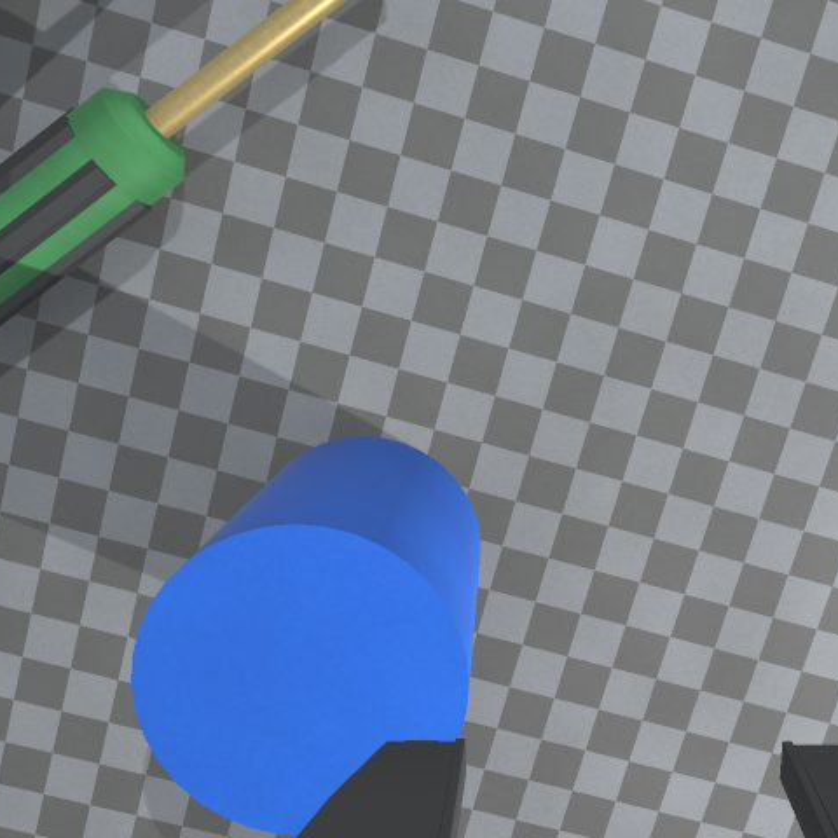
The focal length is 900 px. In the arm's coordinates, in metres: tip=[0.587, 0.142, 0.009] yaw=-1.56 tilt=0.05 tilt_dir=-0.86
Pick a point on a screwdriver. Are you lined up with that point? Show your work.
Screwdriver: at (103, 170)
Spot straight below the gripper: (574, 545)
Gap right in the picture ≈ -0.081 m
Gap up in the picture ≈ 0.072 m
Picture right, in the arm's axes = (cos(yaw), sin(yaw)) = (cos(-1.56), sin(-1.56)) = (0.011, -1.000)
Picture up, in the arm's axes = (-sin(yaw), cos(yaw)) = (1.000, 0.011)
Move = gap right × picture right + gap up × picture up = -0.081 × (0.011, -1.000) + 0.072 × (1.000, 0.011) = (0.071, 0.082) m
New position = tip + move = (0.587, 0.142) + (0.071, 0.082) = (0.658, 0.224) m
Distance to move = √(0.071² + 0.082²) = 0.108 m
Lined up (within 0.02 m)? 0.108 ≥ 0.02, so no
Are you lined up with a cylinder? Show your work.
Cylinder: at (313, 632)
Spot straight below the gripper: (574, 545)
Gap right in the picture ≈ -0.040 m
Gap up in the picture ≈ 0.007 m, after correcting for the viewing angle (in raw pixels, the point is below the landing spot)
Picture right, in the arm's axes = (cos(yaw), sin(yaw)) = (cos(-1.56), sin(-1.56)) = (0.011, -1.000)
Picture up, in the arm's axes = (-sin(yaw), cos(yaw)) = (1.000, 0.011)
Move = gap right × picture right + gap up × picture up = -0.040 × (0.011, -1.000) + 0.007 × (1.000, 0.011) = (0.007, 0.040) m
New position = tip + move = (0.587, 0.142) + (0.007, 0.040) = (0.594, 0.182) m
Distance to move = √(0.007² + 0.040²) = 0.041 m
Lined up (within 0.02 m)? 0.041 ≥ 0.02, so no
